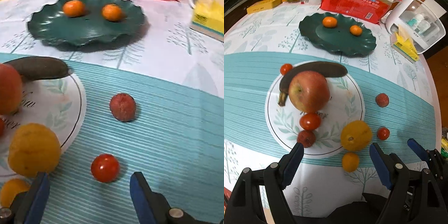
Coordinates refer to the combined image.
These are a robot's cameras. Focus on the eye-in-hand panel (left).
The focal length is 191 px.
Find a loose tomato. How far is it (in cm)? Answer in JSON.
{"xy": [104, 167], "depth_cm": 17.4}
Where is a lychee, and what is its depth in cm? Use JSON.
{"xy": [122, 107], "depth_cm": 20.8}
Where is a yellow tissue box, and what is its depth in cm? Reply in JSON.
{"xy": [217, 25], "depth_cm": 29.2}
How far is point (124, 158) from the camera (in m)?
0.202
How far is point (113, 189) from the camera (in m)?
0.184
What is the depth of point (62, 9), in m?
0.396
